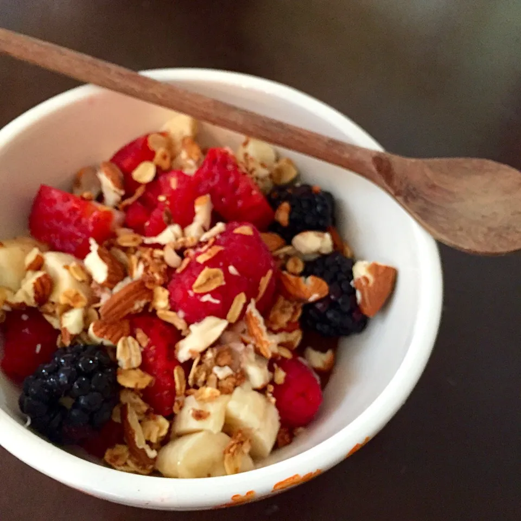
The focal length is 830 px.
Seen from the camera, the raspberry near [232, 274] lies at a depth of 0.186 m.
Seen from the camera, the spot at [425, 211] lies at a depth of 0.185 m.
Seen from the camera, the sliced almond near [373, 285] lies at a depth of 0.192 m.
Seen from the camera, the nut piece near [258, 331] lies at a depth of 0.185 m.
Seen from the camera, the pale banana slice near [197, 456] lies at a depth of 0.171 m.
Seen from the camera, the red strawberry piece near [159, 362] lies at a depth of 0.184 m.
